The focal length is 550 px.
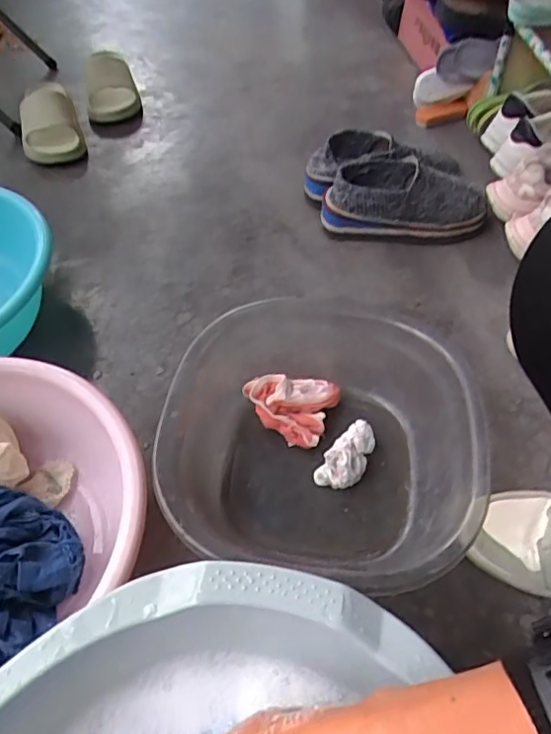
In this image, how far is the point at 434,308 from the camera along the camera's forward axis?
746 millimetres

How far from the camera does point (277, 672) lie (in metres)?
0.400

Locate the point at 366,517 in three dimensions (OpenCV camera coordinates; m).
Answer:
(0.093, 0.153, 0.559)

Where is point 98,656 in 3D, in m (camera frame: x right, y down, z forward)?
(-0.113, 0.185, 0.351)

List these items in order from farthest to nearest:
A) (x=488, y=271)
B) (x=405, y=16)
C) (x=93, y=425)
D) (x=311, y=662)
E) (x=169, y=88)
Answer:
1. (x=405, y=16)
2. (x=169, y=88)
3. (x=488, y=271)
4. (x=93, y=425)
5. (x=311, y=662)

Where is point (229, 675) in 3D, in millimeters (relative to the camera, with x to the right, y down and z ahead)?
(-34, 225, 403)

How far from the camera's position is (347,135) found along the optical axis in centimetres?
87.4

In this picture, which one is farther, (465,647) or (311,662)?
(465,647)

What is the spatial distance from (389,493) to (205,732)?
285mm

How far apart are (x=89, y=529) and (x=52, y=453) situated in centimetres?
9.0

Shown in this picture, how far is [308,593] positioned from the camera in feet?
1.123

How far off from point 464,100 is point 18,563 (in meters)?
1.073

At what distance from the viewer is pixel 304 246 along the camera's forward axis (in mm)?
821

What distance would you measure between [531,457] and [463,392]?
14.4 cm

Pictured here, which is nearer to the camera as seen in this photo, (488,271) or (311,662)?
(311,662)

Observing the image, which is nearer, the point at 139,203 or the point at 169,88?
the point at 139,203

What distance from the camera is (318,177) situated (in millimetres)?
849

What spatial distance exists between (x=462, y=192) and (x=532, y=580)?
53.8 centimetres

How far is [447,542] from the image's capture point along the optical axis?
1.473 ft

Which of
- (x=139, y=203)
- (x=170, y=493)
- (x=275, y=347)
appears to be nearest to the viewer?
(x=170, y=493)

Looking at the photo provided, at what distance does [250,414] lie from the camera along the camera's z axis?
0.620 meters

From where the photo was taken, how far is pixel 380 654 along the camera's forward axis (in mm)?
331

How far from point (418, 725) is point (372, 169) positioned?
2.388 feet
